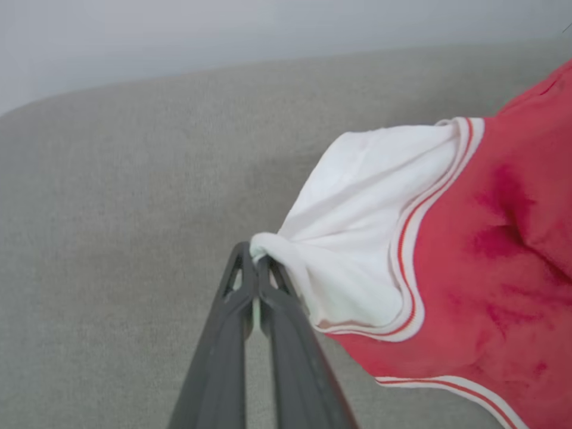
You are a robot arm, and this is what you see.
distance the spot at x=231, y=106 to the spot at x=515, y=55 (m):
0.36
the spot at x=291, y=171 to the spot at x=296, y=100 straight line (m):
0.09
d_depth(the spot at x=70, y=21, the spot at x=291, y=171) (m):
0.05
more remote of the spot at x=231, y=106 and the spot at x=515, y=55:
spot at x=515, y=55
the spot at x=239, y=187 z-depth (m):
0.27
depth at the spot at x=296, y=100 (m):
0.31
